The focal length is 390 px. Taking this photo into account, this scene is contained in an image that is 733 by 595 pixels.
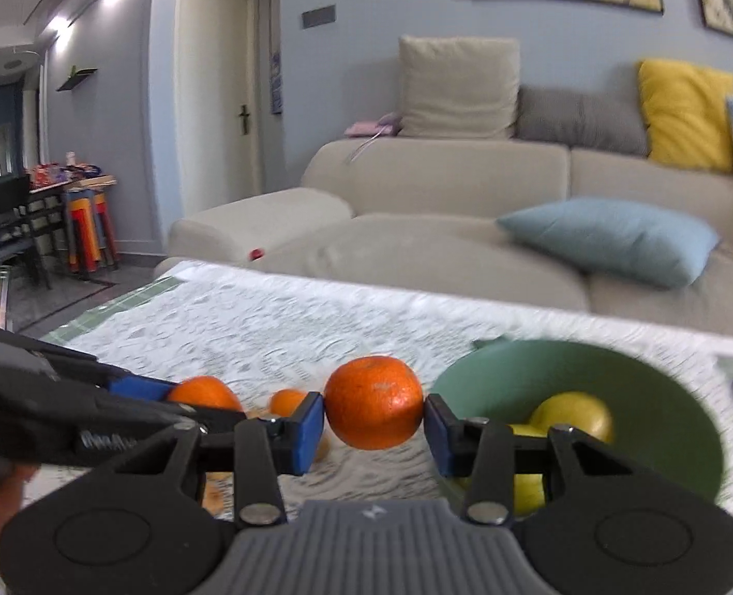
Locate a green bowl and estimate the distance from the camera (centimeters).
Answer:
(666, 401), 21.0 centimeters

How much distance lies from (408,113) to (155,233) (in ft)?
5.932

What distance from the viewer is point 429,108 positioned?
50.44 inches

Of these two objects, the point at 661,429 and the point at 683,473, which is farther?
the point at 661,429

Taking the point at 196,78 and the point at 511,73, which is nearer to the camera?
the point at 511,73

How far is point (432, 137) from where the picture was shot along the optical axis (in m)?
1.308

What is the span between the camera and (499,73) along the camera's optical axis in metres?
1.158

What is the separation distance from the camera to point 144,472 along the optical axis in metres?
0.070

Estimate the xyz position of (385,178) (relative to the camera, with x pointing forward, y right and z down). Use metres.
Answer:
(1.335, 0.066, -0.423)

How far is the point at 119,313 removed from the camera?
0.571 metres

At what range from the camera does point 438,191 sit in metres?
1.259

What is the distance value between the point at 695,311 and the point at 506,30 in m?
1.223

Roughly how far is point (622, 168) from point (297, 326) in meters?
1.146

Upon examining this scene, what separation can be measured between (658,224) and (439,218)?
2.115 ft

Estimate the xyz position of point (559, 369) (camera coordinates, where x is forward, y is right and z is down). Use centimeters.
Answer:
(27.3, 15.1, 5.5)

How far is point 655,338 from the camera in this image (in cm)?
42.1

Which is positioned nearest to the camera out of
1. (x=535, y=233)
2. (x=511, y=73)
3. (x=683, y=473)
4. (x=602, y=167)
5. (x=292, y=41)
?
(x=683, y=473)

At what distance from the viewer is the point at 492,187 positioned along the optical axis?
118.9 cm
